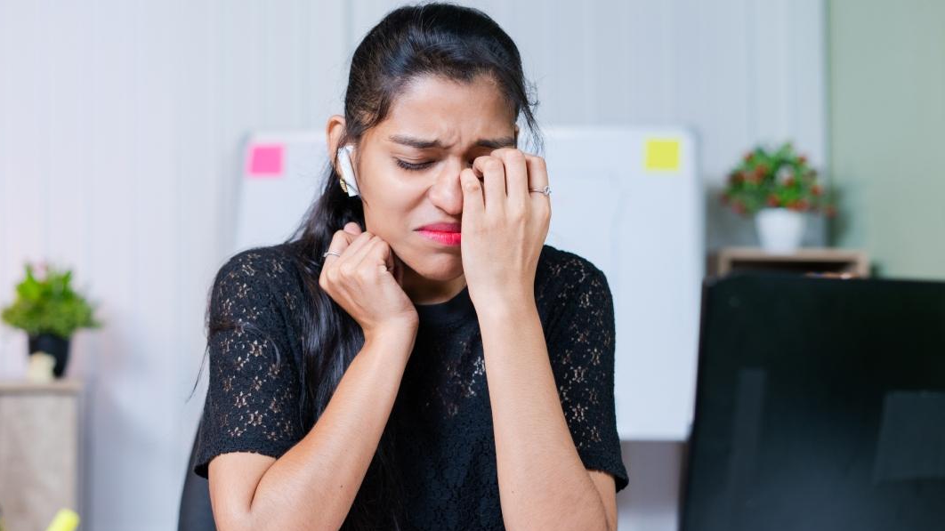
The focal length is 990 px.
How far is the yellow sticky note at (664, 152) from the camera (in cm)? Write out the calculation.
Edge pixels: (643, 153), (680, 153)
Real size ~ 10.5 cm
Size in the image = 680 - 643 = 37 px
Distance = focal length * real size / size in the image = 990 * 10.5 / 37 = 280.9 cm
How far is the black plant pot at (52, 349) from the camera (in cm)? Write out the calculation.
Edge pixels: (54, 333), (54, 378)
Real size ~ 12.0 cm
Size in the image = 378 - 333 = 45 px
Distance = focal length * real size / size in the image = 990 * 12.0 / 45 = 264.0 cm
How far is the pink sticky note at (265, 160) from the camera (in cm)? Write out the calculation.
Edge pixels: (246, 160), (284, 160)
Real size ~ 10.5 cm
Size in the image = 284 - 246 = 38 px
Distance = focal length * real size / size in the image = 990 * 10.5 / 38 = 273.6 cm
